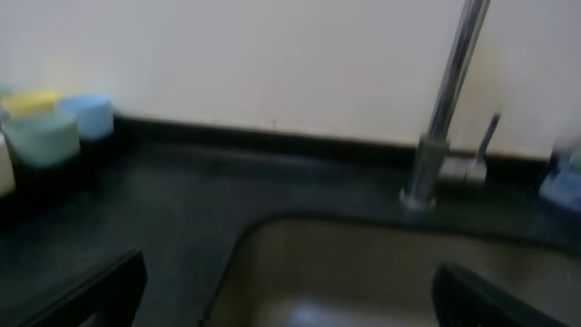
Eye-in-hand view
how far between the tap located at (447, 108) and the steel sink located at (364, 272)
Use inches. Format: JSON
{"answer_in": 8.4}
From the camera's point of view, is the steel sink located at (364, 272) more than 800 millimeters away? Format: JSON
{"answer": false}
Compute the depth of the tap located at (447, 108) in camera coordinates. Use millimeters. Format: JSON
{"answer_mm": 346}
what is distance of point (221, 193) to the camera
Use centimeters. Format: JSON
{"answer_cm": 40.5}
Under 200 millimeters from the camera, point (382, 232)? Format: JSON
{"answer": false}
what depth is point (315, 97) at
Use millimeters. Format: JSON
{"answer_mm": 465}
